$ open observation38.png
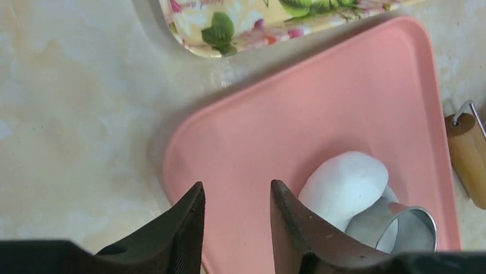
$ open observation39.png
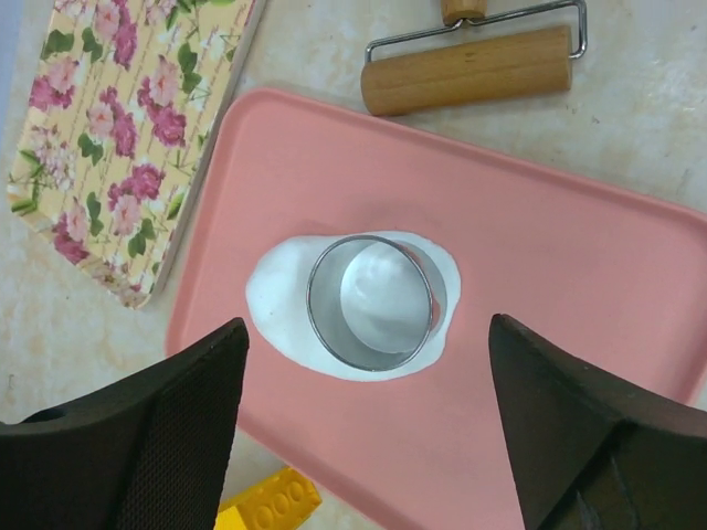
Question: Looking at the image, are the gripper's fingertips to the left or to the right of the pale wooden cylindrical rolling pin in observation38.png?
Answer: Left

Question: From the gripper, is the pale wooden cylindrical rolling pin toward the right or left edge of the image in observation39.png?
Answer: Right

